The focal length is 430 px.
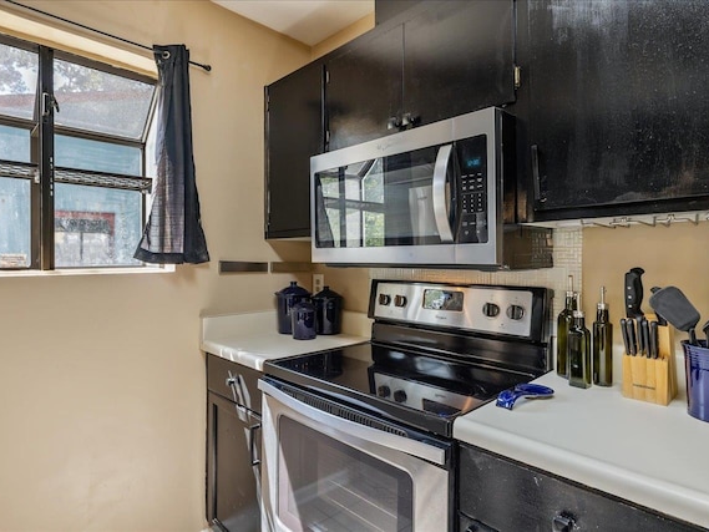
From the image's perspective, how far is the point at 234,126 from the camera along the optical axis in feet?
6.91

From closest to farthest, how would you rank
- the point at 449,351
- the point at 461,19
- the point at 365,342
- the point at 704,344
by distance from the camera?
the point at 704,344 → the point at 461,19 → the point at 449,351 → the point at 365,342

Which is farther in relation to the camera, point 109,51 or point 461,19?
point 109,51

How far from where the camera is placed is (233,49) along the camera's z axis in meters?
2.09

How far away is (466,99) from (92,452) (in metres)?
1.90

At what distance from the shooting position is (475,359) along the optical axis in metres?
1.60

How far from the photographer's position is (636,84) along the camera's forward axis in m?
1.04

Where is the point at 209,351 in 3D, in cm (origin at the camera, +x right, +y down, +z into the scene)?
(-66, 39, 196)

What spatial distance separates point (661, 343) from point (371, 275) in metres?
1.20

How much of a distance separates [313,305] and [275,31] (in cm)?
144

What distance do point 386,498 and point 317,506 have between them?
332mm

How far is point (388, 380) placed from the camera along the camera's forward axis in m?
1.39

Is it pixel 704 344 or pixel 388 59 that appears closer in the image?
pixel 704 344

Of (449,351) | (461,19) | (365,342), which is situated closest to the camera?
(461,19)

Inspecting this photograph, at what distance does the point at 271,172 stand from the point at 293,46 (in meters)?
0.75

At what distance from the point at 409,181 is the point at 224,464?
1446mm

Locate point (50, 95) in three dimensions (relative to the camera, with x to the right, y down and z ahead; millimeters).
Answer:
(-1204, -676, 1699)

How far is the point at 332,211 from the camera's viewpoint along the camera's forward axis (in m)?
1.70

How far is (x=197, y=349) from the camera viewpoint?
2000 mm

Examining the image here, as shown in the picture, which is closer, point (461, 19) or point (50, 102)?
point (461, 19)

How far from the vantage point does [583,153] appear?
1124 mm

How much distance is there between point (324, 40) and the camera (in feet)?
7.66

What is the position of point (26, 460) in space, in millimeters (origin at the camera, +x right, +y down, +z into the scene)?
(-1180, 700, 1543)
